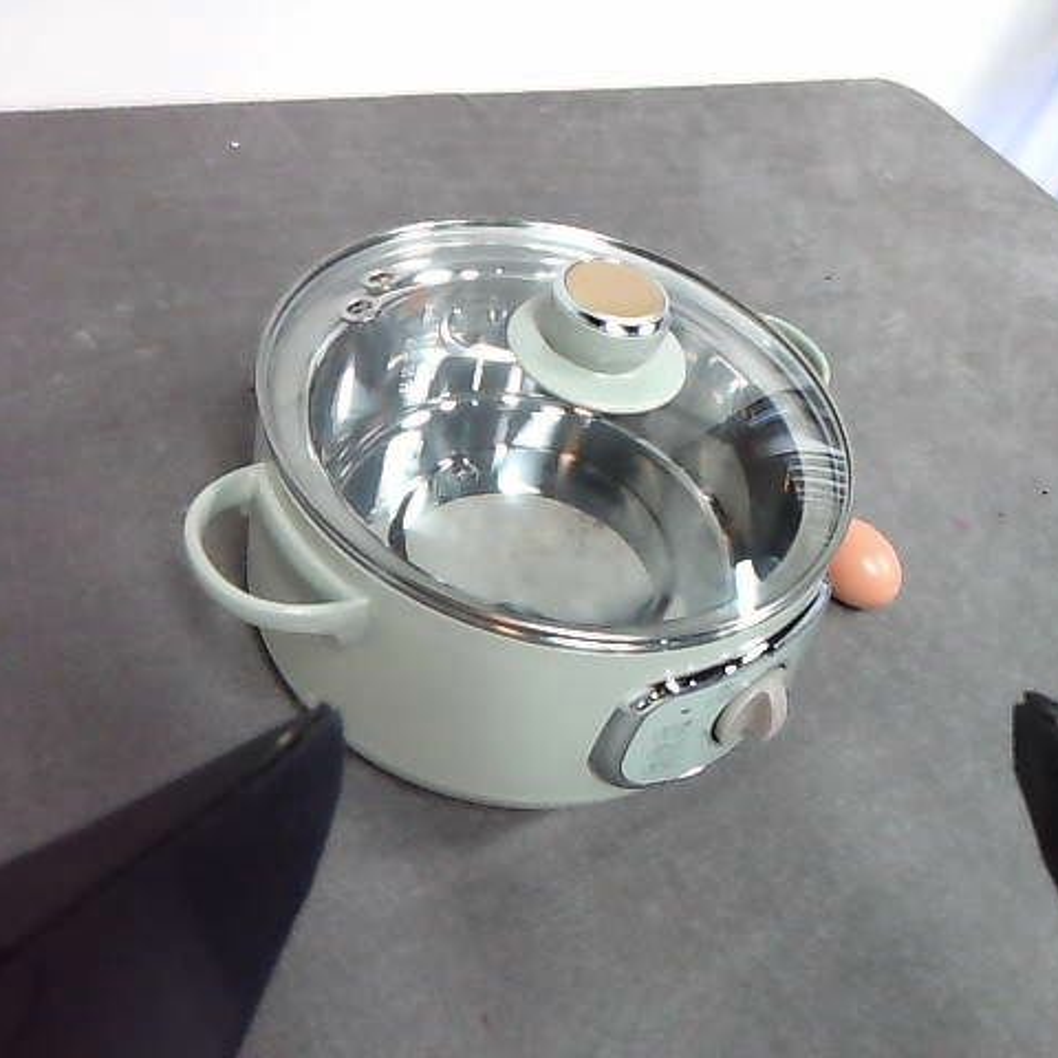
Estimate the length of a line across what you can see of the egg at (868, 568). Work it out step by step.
Actual size ≈ 4.2 cm
Opposite edges: (851, 604), (884, 537)
Size in the image = √((884 − 851)² + (604 − 537)²) = 75 px
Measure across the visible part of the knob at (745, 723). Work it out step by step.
Actual size ≈ 3.1 cm
Opposite edges: (721, 743), (786, 691)
Size in the image = √((786 − 721)² + (743 − 691)²) = 83 px
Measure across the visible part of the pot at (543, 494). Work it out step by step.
Actual size ≈ 21.8 cm
Opposite edges: (261, 416), (814, 624)
Size in the image = √((814 − 261)² + (624 − 416)²) = 591 px
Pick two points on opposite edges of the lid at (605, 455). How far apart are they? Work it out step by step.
Actual size ≈ 23.7 cm
Opposite edges: (270, 325), (835, 545)
Size in the image = √((835 − 270)² + (545 − 325)²) = 606 px
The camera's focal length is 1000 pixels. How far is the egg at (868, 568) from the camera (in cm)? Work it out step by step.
Distance = focal length × actual size / size in the image = 1000 × 4.2 / 75 = 56.0 cm
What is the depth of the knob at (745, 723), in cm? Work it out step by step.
Distance = focal length × actual size / size in the image = 1000 × 3.1 / 83 = 37.3 cm
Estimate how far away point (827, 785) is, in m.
0.485
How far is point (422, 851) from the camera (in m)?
0.406
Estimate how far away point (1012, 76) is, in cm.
133.3
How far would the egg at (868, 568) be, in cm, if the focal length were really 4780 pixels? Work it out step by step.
Distance = focal length × actual size / size in the image = 4780 × 4.2 / 75 = 267.7 cm
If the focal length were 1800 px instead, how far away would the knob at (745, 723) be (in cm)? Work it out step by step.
Distance = focal length × actual size / size in the image = 1800 × 3.1 / 83 = 67.2 cm
